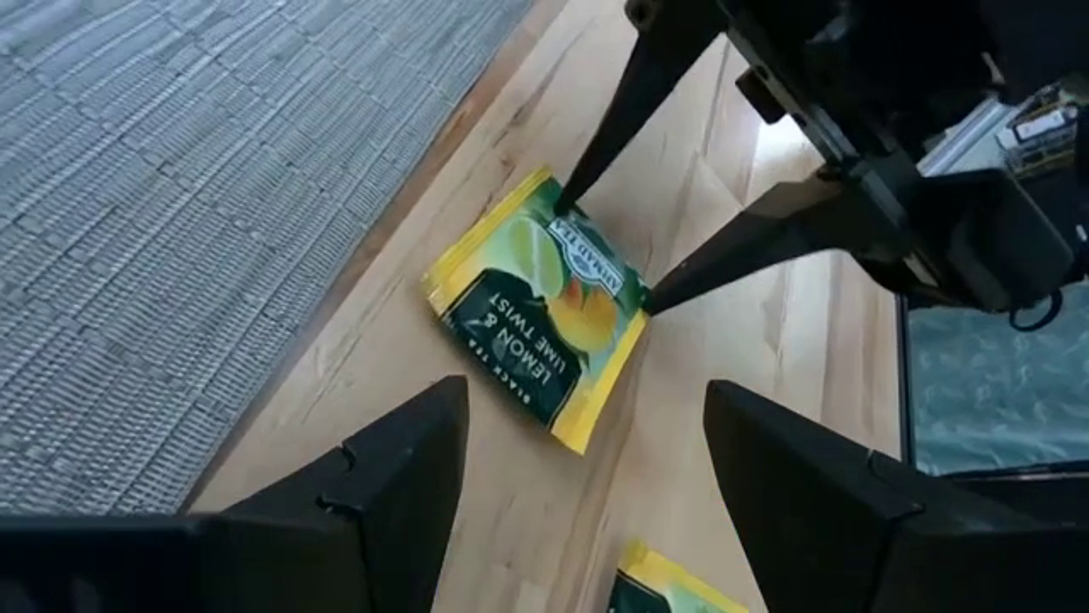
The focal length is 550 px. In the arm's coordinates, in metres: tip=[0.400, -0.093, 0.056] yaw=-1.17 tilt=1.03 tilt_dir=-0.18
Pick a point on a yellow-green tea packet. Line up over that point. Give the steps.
Yellow-green tea packet: pixel (535, 290)
Going straight down, the gripper lands at: (456, 449)
Offset right in the image ≈ 0.019 m
Offset up in the image ≈ 0.050 m
Image right, in the arm's axes = (cos(yaw), sin(yaw)) = (cos(-1.17), sin(-1.17)) = (0.390, -0.921)
Image up, in the arm's axes = (-sin(yaw), cos(yaw)) = (0.921, 0.390)
Move = offset right × image right + offset up × image up = 0.019 × (0.390, -0.921) + 0.050 × (0.921, 0.390) = (0.053, 0.002) m
Target = tip + move = (0.400, -0.093) + (0.053, 0.002) = (0.453, -0.091) m
Distance to move = √(0.053² + 0.002²) = 0.053 m
Lined up already (within 0.02 m)? 0.053 ≥ 0.02, so no
